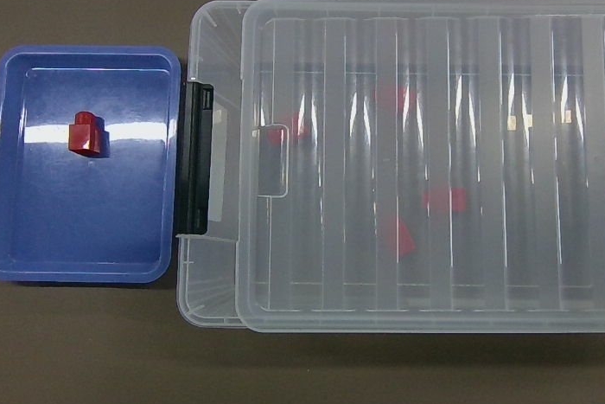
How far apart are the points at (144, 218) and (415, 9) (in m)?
0.477
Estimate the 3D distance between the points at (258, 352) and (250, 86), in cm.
38.0
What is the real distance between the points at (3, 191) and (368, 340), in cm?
55.6
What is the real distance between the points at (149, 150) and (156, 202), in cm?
7.6
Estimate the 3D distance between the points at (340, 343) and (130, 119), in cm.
44.2
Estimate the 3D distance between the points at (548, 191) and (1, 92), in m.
0.760
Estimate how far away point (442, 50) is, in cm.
69.8
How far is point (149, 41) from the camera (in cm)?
88.1
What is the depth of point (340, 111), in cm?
68.3
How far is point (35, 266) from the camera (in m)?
0.832
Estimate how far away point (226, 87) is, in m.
0.865
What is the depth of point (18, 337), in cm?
82.9
